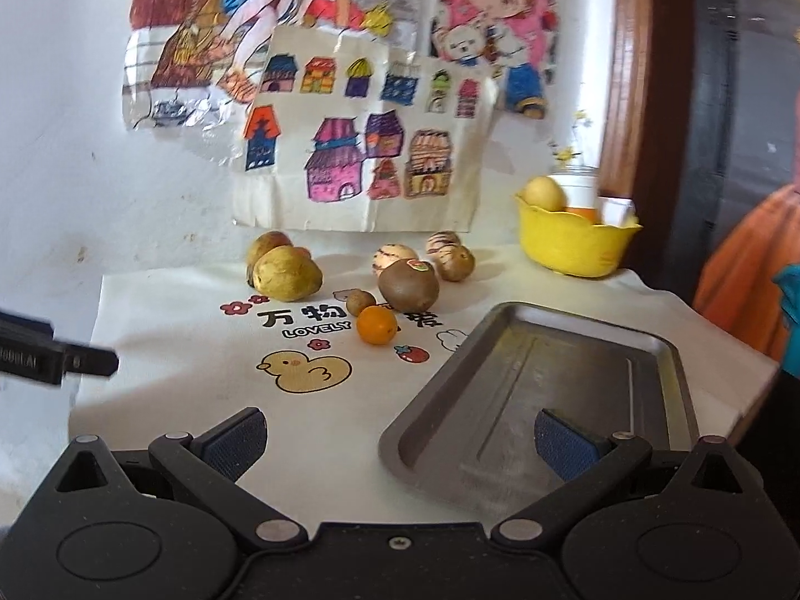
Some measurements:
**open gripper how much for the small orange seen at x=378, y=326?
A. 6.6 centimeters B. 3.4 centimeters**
B

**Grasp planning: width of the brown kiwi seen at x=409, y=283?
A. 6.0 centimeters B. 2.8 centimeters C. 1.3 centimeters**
A

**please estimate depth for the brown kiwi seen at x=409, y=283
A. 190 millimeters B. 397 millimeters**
B

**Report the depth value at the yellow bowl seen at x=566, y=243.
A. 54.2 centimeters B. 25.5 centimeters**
A

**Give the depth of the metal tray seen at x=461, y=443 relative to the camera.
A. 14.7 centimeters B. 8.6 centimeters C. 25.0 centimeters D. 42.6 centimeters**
C

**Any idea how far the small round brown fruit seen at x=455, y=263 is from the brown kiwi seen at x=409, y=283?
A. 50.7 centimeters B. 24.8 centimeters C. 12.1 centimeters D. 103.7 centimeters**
C

